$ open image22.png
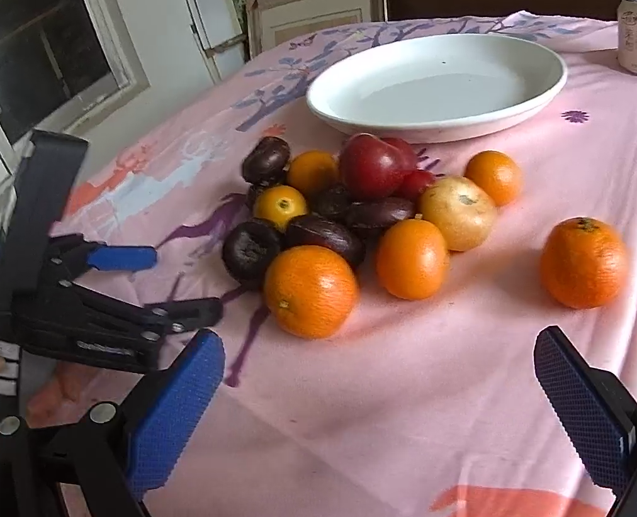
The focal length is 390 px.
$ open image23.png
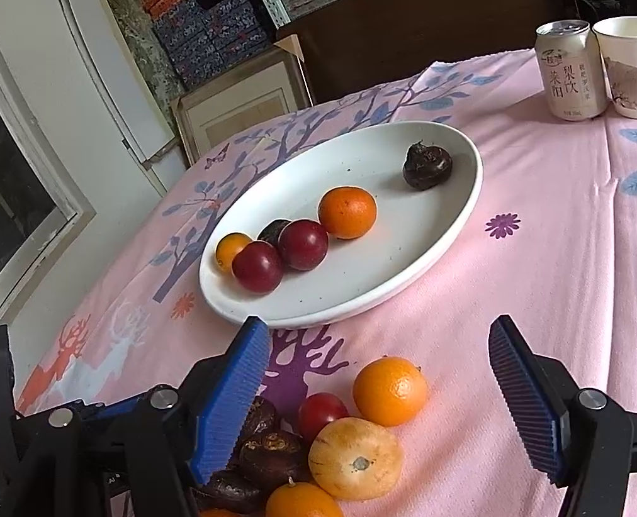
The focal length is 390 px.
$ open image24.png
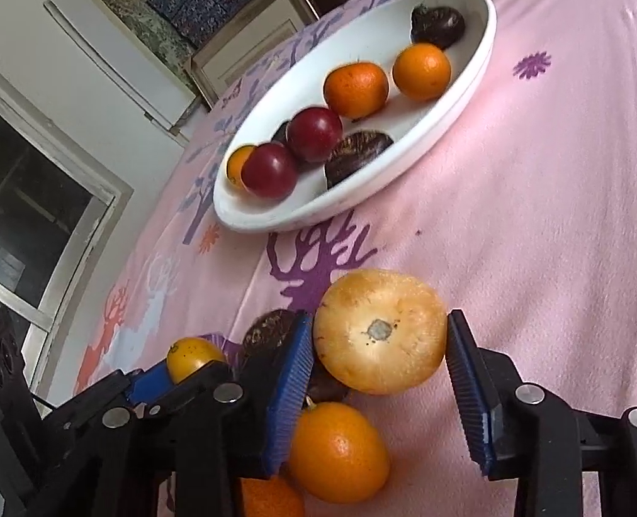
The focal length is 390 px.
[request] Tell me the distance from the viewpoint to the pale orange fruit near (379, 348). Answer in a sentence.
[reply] The depth is 10.9 centimetres.
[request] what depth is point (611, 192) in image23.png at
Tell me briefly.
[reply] About 21.3 centimetres from the camera.
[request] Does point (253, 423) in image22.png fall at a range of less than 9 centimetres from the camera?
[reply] No.
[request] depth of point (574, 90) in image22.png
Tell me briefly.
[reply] Depth: 29.7 centimetres.
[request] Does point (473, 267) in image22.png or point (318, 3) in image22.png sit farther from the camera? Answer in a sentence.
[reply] Point (318, 3) in image22.png is farther.
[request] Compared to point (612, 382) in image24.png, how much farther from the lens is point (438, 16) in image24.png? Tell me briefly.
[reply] 13.7 centimetres.
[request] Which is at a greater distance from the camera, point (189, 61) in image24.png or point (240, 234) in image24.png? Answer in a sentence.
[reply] I'd go with point (189, 61) in image24.png.
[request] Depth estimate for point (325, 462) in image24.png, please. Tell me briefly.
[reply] Roughly 12.1 centimetres from the viewpoint.
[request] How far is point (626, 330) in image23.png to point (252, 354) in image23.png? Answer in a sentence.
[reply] It comes to 17.9 centimetres.
